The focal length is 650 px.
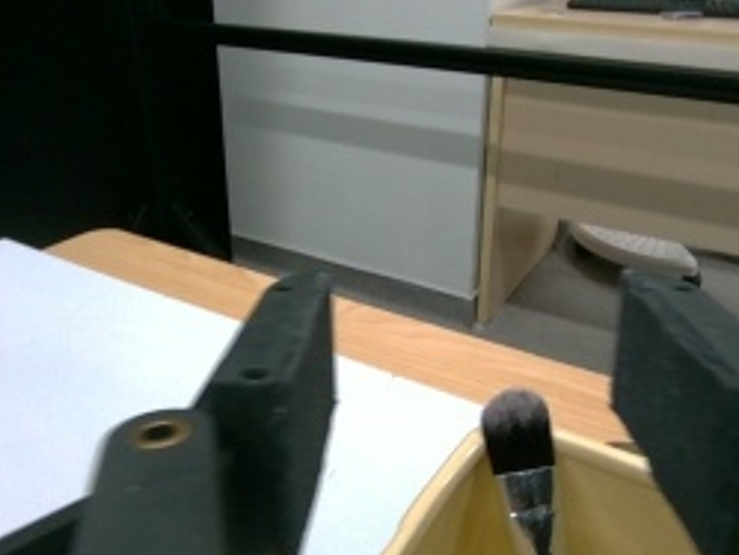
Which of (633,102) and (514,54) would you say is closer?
(514,54)

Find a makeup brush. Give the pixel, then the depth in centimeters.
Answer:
[520, 470], 18.3 centimeters

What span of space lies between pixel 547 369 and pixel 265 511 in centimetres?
38.5

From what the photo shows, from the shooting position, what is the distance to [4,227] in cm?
142.7

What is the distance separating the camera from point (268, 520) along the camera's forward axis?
7.4cm

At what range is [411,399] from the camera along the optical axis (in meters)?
0.381

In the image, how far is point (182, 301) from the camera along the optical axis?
495mm

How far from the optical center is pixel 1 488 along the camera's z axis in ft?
1.079

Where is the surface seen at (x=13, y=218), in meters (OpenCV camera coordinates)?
(-0.756, -0.127, 1.437)

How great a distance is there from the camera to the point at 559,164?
4.477 ft

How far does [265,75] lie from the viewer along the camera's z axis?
1706 mm

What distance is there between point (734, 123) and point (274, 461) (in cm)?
128.7

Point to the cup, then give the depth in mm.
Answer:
(446, 547), 184 mm

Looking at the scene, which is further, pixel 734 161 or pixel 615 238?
pixel 615 238

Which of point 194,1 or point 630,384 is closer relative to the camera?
point 630,384

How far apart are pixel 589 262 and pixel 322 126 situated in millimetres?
905

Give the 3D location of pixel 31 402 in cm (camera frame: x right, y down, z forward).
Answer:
(-19.5, 7.2, 39.0)

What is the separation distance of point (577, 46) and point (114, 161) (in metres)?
1.081

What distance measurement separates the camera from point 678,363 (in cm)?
7.9
